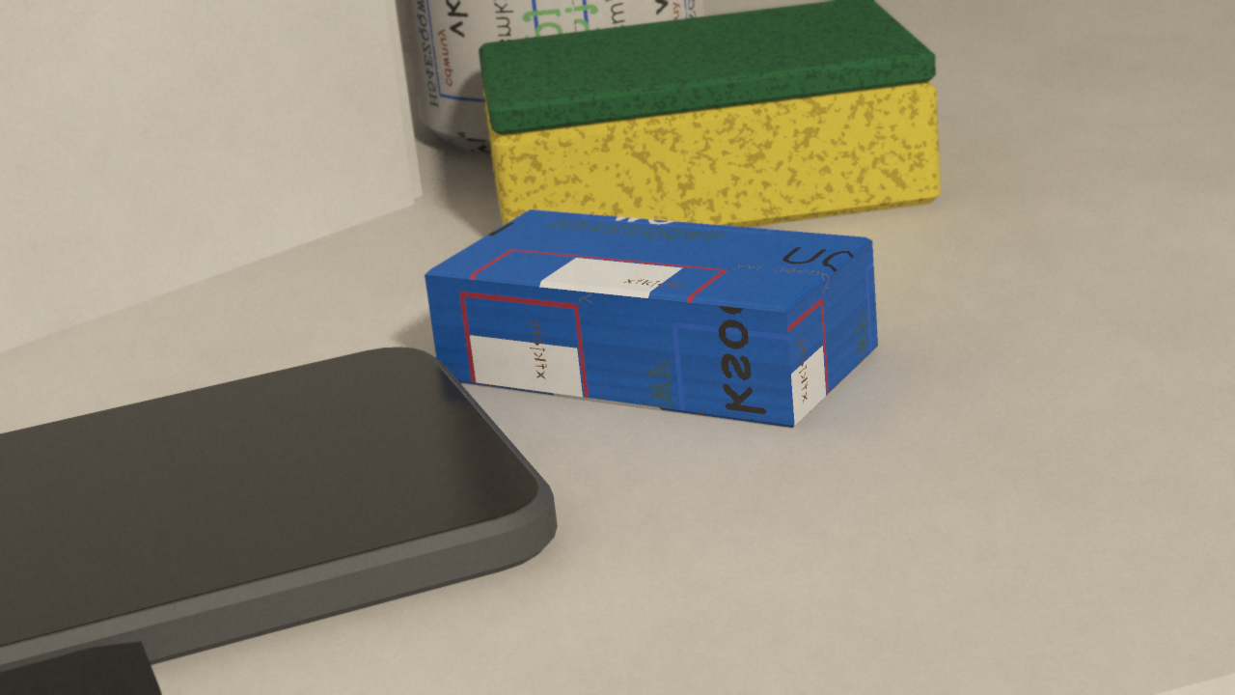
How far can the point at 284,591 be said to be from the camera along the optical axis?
0.27 metres

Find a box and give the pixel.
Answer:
[657, 314]

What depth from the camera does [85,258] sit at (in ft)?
1.28

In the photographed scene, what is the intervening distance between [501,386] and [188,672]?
0.09 m

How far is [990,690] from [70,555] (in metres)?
0.13

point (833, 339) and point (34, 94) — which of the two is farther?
point (34, 94)

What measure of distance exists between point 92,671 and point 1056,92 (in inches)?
12.18

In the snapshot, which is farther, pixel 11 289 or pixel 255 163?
pixel 255 163

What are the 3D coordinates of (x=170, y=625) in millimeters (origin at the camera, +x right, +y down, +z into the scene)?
(-59, 36, 261)

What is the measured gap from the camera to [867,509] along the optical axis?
0.934 ft

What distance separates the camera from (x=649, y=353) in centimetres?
32.1

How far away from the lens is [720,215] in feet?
1.32

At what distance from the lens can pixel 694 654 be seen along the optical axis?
0.25 meters

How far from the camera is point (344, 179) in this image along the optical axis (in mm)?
429

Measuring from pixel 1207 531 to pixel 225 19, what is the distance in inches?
8.88

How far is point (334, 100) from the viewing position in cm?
42.3

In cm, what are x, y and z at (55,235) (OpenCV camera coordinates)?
(-10.9, -2.2, 38.4)

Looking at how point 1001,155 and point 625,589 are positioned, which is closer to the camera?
point 625,589
